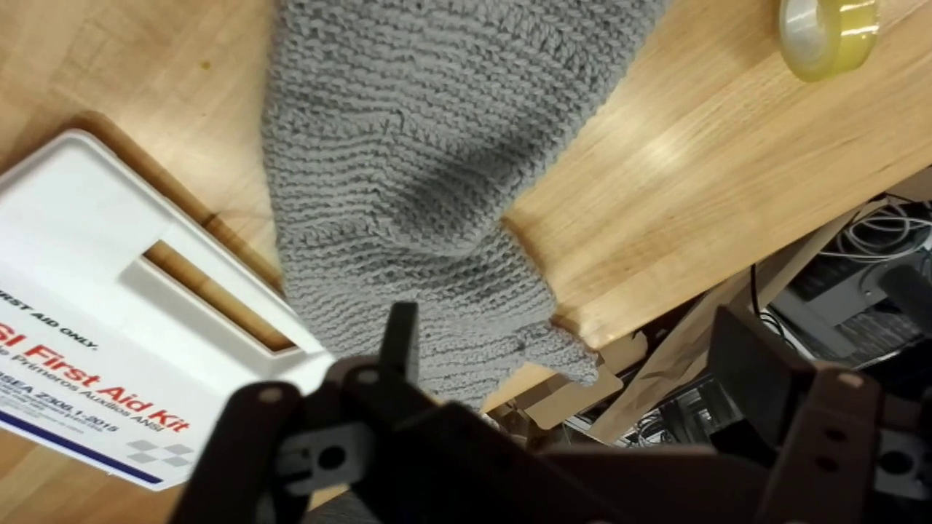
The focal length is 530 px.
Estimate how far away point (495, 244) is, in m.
0.286
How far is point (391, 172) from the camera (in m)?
0.258
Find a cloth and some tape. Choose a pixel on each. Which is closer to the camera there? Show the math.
Cloth: pixel (429, 152), depth ≈ 25.2 cm
Tape: pixel (834, 40), depth ≈ 19.7 cm
Depths: 19.7 < 25.2
Closer: tape
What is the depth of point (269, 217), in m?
0.280
